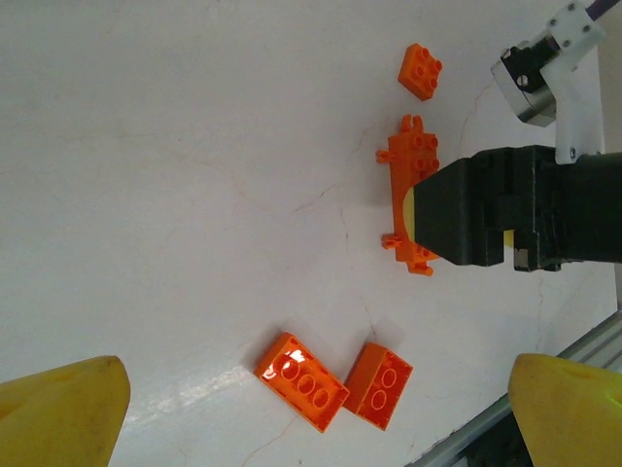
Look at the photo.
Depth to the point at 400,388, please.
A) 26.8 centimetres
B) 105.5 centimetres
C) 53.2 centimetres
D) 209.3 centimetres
A
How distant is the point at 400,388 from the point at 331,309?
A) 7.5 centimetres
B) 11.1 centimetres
A
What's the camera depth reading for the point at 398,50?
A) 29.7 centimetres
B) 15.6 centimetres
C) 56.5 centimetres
A
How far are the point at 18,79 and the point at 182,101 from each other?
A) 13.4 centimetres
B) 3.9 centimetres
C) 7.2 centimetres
C
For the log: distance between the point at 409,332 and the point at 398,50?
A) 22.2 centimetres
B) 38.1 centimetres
A
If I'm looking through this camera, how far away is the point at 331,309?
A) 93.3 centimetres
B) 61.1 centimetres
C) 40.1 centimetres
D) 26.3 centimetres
D
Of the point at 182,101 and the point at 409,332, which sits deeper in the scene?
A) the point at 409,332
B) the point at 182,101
A
